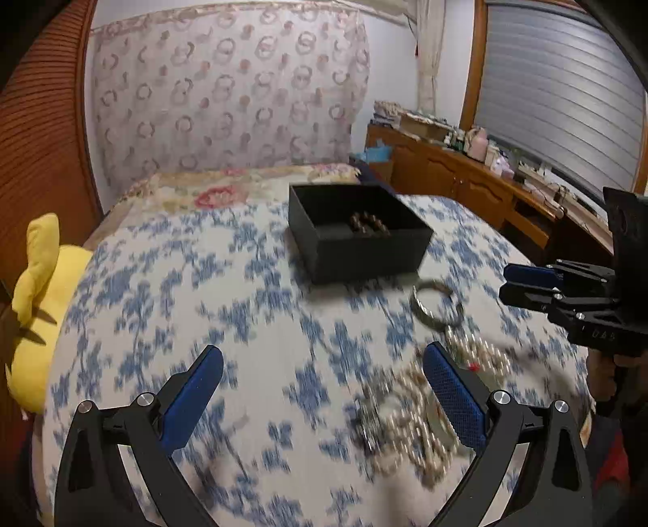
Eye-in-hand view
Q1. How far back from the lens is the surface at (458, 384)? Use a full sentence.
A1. The surface at (458, 384) lies at roughly 7.7 cm from the camera.

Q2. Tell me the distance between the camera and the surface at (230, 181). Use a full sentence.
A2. The surface at (230, 181) is at a depth of 115.5 cm.

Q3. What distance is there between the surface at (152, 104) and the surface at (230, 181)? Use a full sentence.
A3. The Euclidean distance from the surface at (152, 104) to the surface at (230, 181) measures 115.0 cm.

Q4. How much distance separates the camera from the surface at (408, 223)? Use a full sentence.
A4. The range from the camera to the surface at (408, 223) is 27.8 cm.

